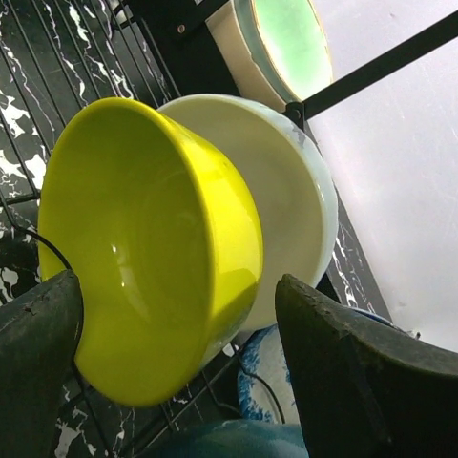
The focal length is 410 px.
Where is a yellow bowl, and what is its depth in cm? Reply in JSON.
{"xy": [150, 215], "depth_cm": 19.4}
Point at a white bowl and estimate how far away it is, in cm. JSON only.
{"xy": [273, 155], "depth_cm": 17.0}
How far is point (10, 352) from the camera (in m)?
0.090
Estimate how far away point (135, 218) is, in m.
0.198
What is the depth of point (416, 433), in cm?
6.1
